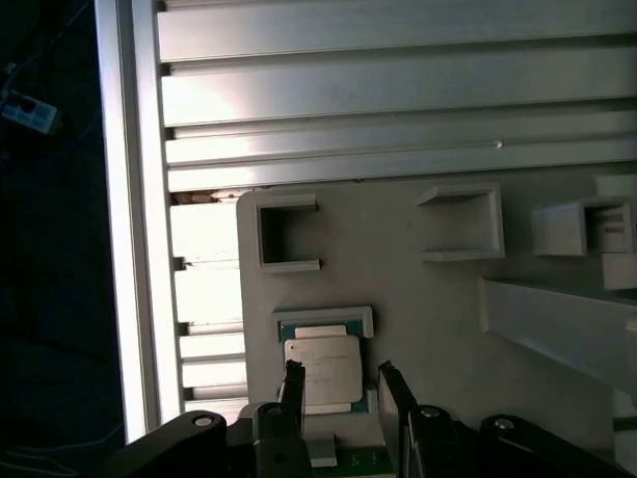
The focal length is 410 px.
What's the straight distance from the cpu at pixel <323, 374> over to the grey fixture plate at pixel <427, 311>? No need to be exact. Write numbers in words.
Answer:
Seven centimetres
How far back from the lens is the grey fixture plate at pixel <427, 311>? No need to be exact. Write numbers in words.
Answer:
Twenty-four centimetres
Estimate how far from the lens the spot at pixel <163, 429> is. No need to be exact. Write numbers in words.
Answer:
Ten centimetres
Say the depth of the cpu at pixel <323, 374>. No need to be exact. Write numbers in words.
Answer:
Twenty-three centimetres
Tell me how far it is between the spot at pixel <392, 43> and the spot at pixel <366, 182>. No need to be exact. Write numbers in words.
Answer:
Nine centimetres
From this vantage point, how far off is the spot at pixel <518, 118>? No need to be exact. Write numbers in words.
Answer:
Twenty-five centimetres
